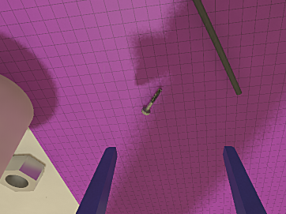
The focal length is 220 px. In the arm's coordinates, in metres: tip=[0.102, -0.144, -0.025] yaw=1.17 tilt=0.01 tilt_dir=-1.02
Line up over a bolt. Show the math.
Bolt: pixel (151, 103)
Spot straight below the gripper: (169, 91)
Gap right in the image ≈ -0.014 m
Gap up in the image ≈ -0.006 m
Image right, in the arm's axes = (cos(yaw), sin(yaw)) = (cos(1.17), sin(1.17)) = (0.390, 0.921)
Image up, in the arm's axes = (-sin(yaw), cos(yaw)) = (-0.921, 0.390)
Move = gap right × image right + gap up × image up = -0.014 × (0.390, 0.921) + (-0.006) × (-0.921, 0.390) = (0.000, -0.015) m
New position = tip + move = (0.102, -0.144) + (0.000, -0.015) = (0.102, -0.159) m
Length of the move = √(0.000² + (-0.015)²) = 0.015 m
Lined up already (within 0.02 m)? 0.015 < 0.02, so yes
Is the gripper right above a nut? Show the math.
Nut: pixel (24, 170)
Spot straight below the gripper: (169, 91)
Gap right in the image ≈ -0.131 m
Gap up in the image ≈ -0.074 m
Image right, in the arm's axes = (cos(yaw), sin(yaw)) = (cos(1.17), sin(1.17)) = (0.390, 0.921)
Image up, in the arm's axes = (-sin(yaw), cos(yaw)) = (-0.921, 0.390)
Move = gap right × image right + gap up × image up = -0.131 × (0.390, 0.921) + (-0.074) × (-0.921, 0.390) = (0.017, -0.150) m
New position = tip + move = (0.102, -0.144) + (0.017, -0.150) = (0.119, -0.294) m
Length of the move = √(0.017² + (-0.150)²) = 0.151 m
Lined up (within 0.02 m)? 0.151 ≥ 0.02, so no
